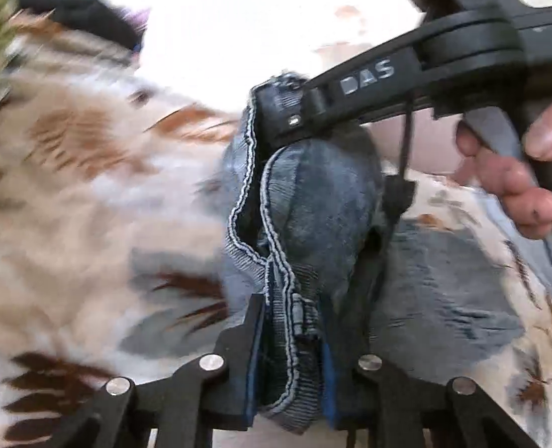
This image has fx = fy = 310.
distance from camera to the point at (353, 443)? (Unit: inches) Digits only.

5.7

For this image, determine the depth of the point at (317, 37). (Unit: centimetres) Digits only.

45.6

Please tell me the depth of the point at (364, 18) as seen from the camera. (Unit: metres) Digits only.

0.495

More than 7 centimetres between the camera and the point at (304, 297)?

Yes.

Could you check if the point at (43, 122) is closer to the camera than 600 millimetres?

Yes.

